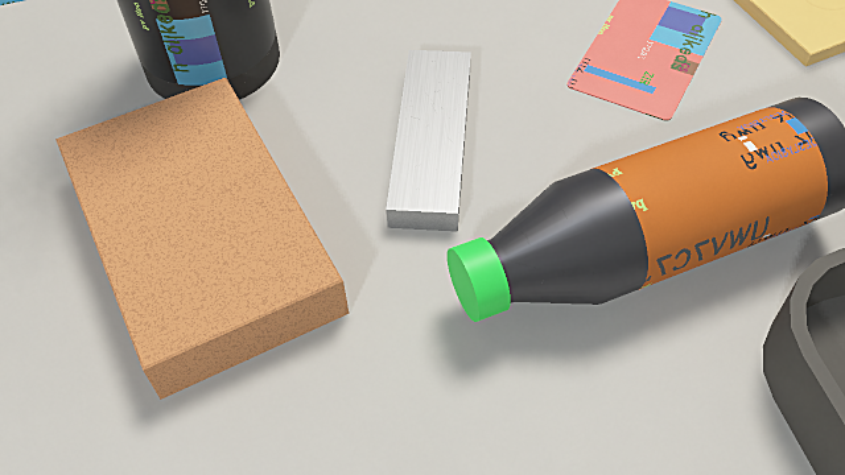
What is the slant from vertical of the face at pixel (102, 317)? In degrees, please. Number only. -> 90
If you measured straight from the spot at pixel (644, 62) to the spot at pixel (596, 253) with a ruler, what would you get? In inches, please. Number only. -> 6.4
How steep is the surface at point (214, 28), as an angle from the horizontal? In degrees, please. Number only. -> 90
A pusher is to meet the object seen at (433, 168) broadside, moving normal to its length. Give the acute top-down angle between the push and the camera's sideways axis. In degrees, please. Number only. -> 7
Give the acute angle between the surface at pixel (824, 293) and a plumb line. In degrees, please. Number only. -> 1
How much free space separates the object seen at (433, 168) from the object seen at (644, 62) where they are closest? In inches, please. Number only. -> 1.9
